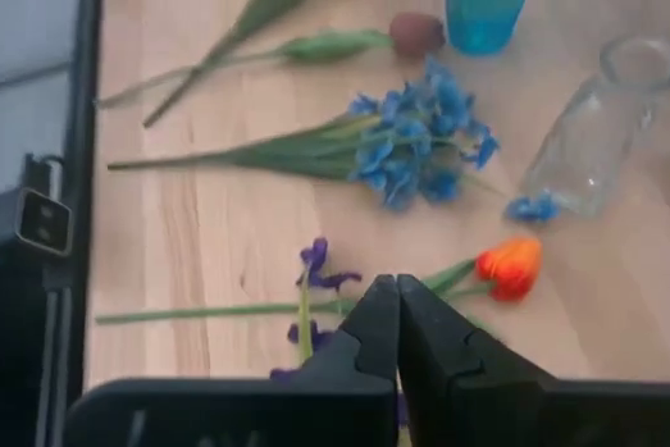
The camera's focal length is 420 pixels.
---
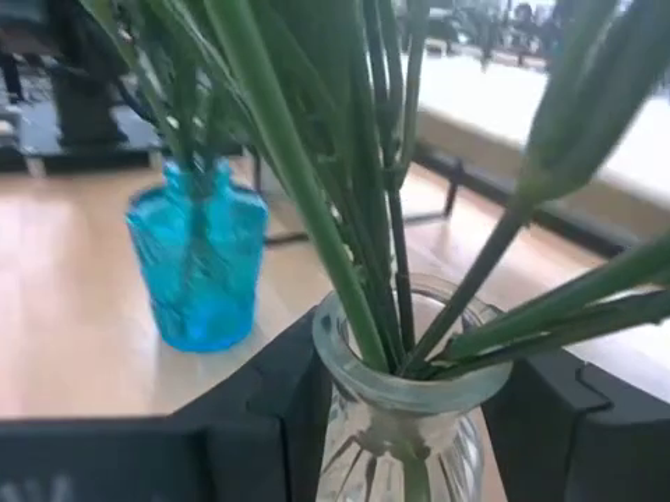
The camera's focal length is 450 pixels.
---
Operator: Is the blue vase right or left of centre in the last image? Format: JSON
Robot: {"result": "left"}
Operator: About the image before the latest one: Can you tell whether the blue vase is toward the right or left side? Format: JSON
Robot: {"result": "right"}
